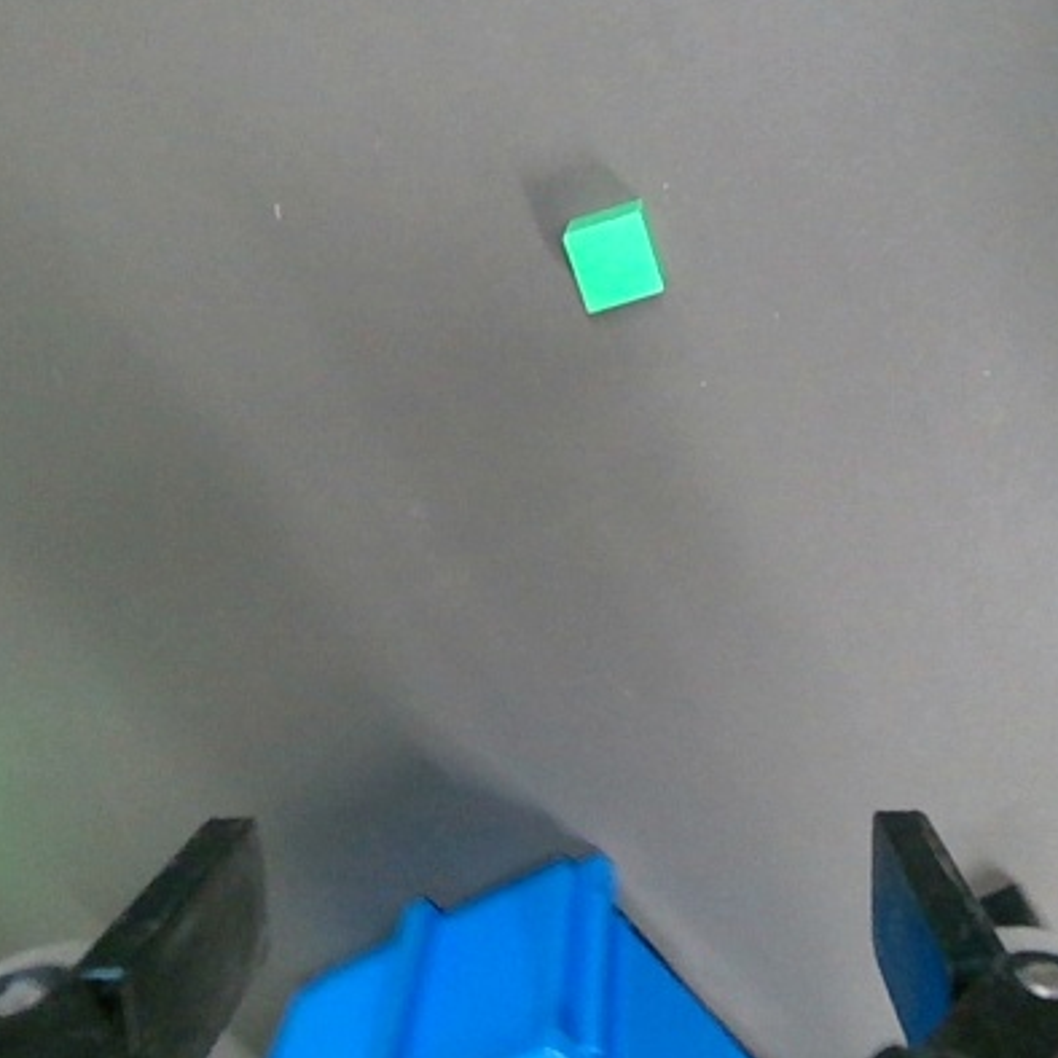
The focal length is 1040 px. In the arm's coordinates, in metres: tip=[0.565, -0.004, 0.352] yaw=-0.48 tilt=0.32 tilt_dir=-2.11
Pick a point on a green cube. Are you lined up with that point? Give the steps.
Green cube: at (610, 259)
Going straight down, the gripper lands at: (627, 320)
Error right in the image ~ -0.006 m
Error up in the image ~ 0.033 m
Image right, in the arm's axes = (cos(yaw), sin(yaw)) = (cos(-0.48), sin(-0.48)) = (0.887, -0.462)
Image up, in the arm's axes = (-sin(yaw), cos(yaw)) = (0.462, 0.887)
Move = error right * image right + error up * image up = -0.006 * (0.887, -0.462) + 0.033 * (0.462, 0.887) = (0.010, 0.032) m
Goal = tip + move = (0.565, -0.004) + (0.010, 0.032) = (0.575, 0.028) m
Length of the move = sqrt(0.010**2 + 0.032**2) = 0.034 m
Lined up (within 0.02 m)? 0.034 >= 0.02, so no
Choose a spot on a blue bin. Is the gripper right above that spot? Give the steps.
Blue bin: at (508, 1005)
Going straight down, the gripper lands at: (627, 320)
Error right in the image ~ -0.067 m
Error up in the image ~ -0.347 m
Image right, in the arm's axes = (cos(yaw), sin(yaw)) = (cos(-0.48), sin(-0.48)) = (0.887, -0.462)
Image up, in the arm's axes = (-sin(yaw), cos(yaw)) = (0.462, 0.887)
Move = error right * image right + error up * image up = -0.067 * (0.887, -0.462) + (-0.347) * (0.462, 0.887) = (-0.220, -0.277) m
Goal = tip + move = (0.565, -0.004) + (-0.220, -0.277) = (0.345, -0.281) m
Length of the move = sqrt((-0.220)**2 + (-0.277)**2) = 0.354 m
Lined up (within 0.02 m)? 0.354 >= 0.02, so no
